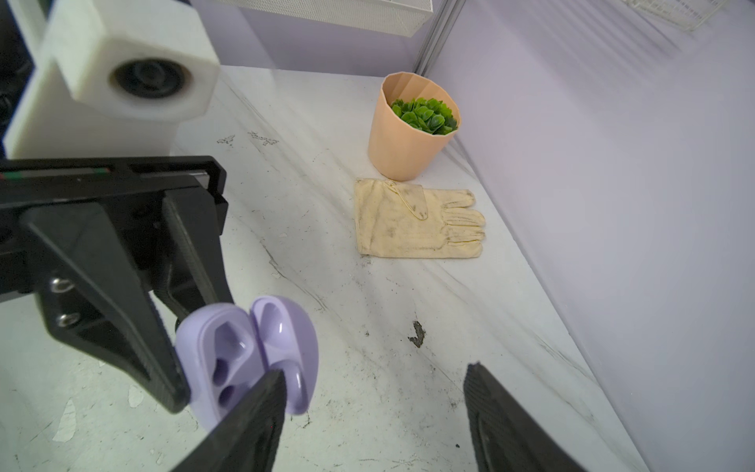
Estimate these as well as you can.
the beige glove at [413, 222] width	12.9 centimeters
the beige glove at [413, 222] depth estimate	44.8 centimeters
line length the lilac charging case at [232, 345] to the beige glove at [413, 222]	37.2 centimeters
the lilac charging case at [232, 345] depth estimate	10.0 centimeters
